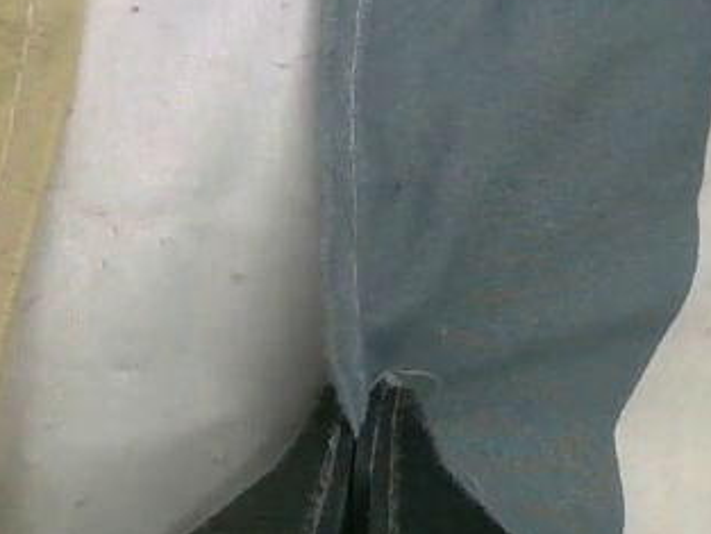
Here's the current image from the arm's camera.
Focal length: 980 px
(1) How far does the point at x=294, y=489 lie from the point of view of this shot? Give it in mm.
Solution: 101 mm
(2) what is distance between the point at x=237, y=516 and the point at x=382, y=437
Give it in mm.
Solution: 29 mm
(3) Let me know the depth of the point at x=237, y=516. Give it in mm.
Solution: 93 mm
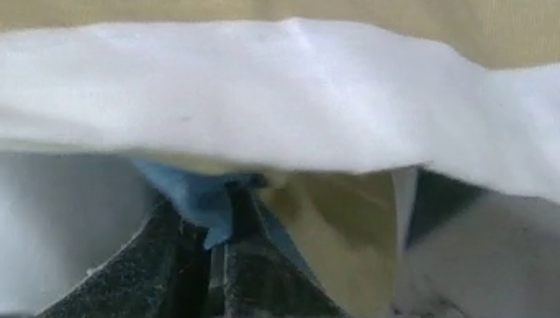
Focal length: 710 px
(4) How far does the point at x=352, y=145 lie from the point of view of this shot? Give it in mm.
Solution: 122 mm
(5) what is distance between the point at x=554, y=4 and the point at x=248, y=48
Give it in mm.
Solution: 66 mm
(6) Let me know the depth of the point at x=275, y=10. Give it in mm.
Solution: 125 mm
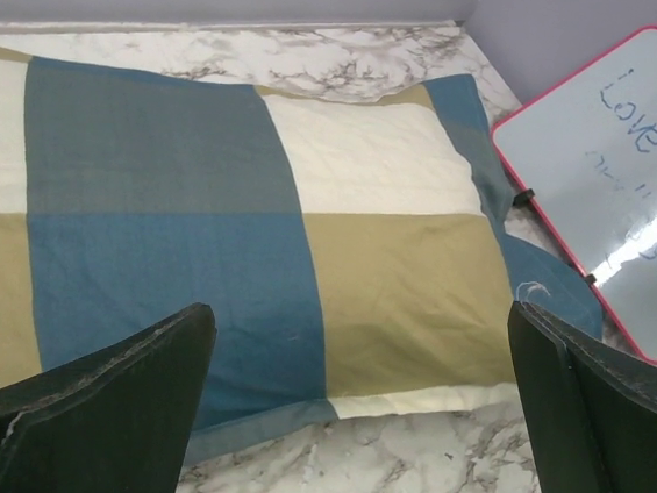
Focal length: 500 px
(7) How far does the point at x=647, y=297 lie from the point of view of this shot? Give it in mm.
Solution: 638 mm
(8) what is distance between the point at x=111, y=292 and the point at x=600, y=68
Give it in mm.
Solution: 738 mm
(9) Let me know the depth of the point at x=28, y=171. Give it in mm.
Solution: 315 mm
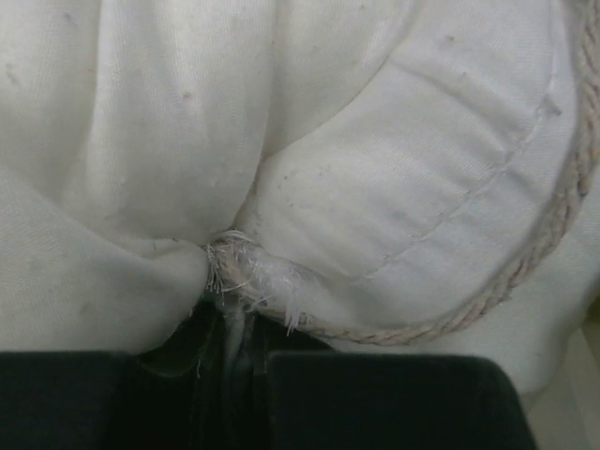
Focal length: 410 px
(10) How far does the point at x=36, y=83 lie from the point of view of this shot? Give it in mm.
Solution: 75 mm
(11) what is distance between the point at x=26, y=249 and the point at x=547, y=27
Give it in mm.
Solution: 123 mm
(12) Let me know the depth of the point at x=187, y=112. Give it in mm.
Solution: 87 mm
